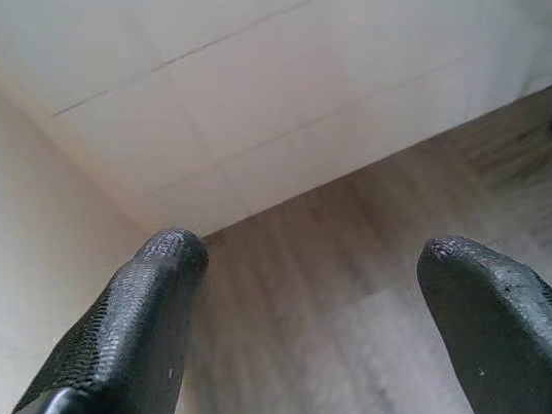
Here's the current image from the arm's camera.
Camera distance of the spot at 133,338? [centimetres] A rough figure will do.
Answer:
6 centimetres
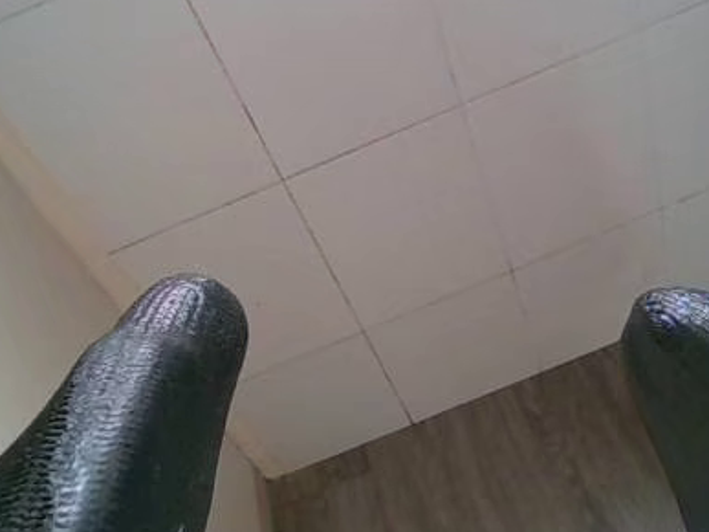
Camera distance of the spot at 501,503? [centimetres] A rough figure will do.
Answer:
92 centimetres
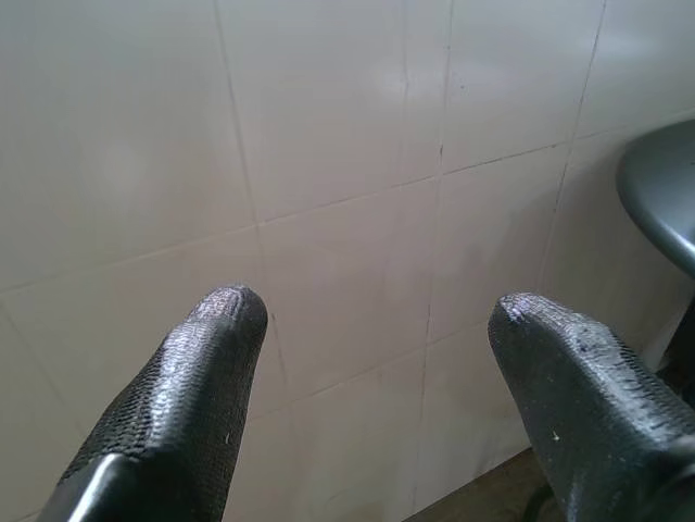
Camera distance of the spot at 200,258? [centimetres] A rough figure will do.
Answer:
37 centimetres
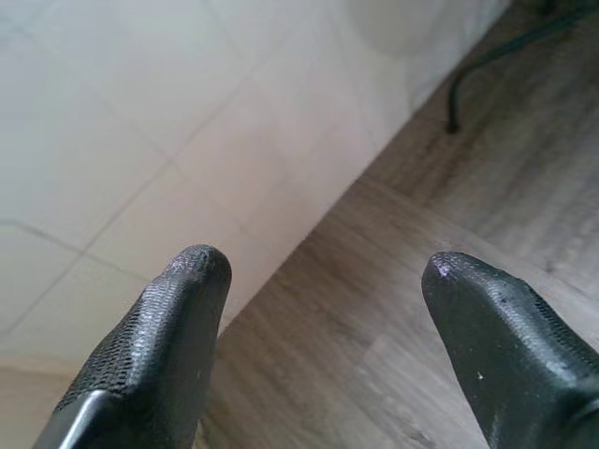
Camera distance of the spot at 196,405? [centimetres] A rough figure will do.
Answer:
7 centimetres
